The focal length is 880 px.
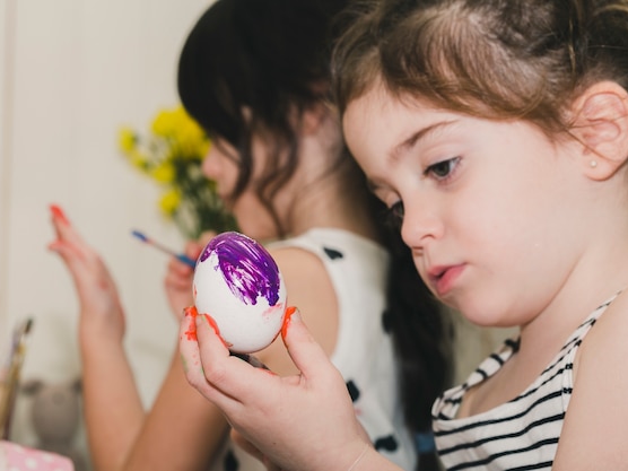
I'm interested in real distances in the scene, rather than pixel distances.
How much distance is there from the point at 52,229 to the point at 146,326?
239 millimetres

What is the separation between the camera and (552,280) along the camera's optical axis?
712 mm

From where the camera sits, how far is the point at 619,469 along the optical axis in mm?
556

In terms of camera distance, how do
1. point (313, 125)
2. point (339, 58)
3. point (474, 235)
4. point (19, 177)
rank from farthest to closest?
1. point (19, 177)
2. point (313, 125)
3. point (339, 58)
4. point (474, 235)

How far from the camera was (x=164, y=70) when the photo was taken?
5.23 feet

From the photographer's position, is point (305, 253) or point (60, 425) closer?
point (305, 253)

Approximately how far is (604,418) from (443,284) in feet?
0.63

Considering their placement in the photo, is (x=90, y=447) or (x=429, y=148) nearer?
(x=429, y=148)

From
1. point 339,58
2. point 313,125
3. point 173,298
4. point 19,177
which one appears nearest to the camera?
point 339,58

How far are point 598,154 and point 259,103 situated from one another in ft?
1.50

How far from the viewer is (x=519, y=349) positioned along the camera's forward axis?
2.74 feet

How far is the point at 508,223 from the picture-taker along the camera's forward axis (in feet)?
2.26

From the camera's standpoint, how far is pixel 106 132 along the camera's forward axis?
157cm

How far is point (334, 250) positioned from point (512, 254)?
1.02ft

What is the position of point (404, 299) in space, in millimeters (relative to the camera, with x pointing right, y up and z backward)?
(108, -76, -1039)

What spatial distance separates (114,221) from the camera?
5.14ft

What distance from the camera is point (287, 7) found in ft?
3.40

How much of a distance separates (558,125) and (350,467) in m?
0.32

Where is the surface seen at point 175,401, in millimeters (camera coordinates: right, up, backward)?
(-140, -168, -889)

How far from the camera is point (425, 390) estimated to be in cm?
105

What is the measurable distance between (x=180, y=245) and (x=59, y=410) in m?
0.37

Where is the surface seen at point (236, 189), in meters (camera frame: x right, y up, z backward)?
(-0.09, 0.06, -1.07)

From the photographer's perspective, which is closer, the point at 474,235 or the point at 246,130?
the point at 474,235
